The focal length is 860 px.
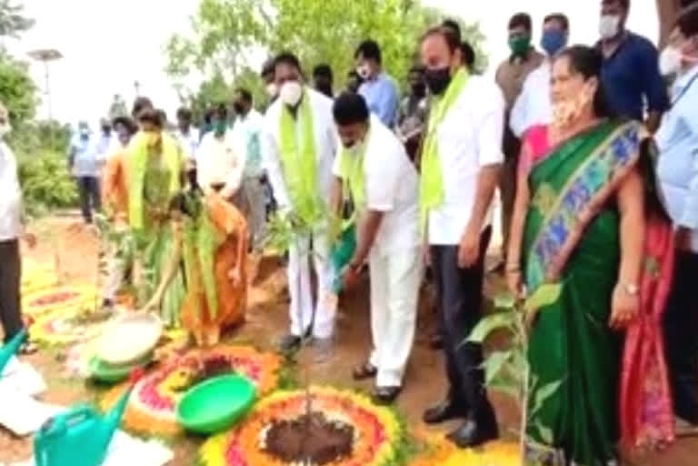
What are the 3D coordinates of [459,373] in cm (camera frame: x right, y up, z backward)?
(51, -65, -397)

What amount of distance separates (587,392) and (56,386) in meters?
3.36

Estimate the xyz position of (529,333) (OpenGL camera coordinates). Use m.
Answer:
(0.69, -0.38, -3.28)

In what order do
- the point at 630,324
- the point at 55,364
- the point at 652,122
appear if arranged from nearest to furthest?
the point at 630,324 < the point at 652,122 < the point at 55,364

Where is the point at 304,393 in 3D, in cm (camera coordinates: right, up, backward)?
(-23, -85, -455)

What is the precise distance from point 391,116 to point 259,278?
1819mm

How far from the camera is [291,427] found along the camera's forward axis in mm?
4195

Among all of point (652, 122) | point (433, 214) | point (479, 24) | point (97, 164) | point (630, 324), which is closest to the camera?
point (630, 324)

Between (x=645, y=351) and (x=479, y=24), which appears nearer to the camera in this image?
(x=645, y=351)

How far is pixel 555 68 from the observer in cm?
302

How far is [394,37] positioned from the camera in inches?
814

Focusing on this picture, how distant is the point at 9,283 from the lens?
5516 mm

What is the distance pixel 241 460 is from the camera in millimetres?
3939

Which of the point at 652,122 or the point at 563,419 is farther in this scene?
the point at 652,122

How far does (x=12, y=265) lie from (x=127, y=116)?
5.52 metres

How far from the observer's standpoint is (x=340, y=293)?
19.5 feet

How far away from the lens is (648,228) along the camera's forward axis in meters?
3.03

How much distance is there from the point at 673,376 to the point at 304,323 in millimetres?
2303

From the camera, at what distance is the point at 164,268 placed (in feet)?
19.6

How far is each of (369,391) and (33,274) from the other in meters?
5.25

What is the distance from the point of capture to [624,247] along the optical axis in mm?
2971

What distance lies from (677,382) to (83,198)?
10.1m

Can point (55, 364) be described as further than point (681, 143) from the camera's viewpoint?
Yes
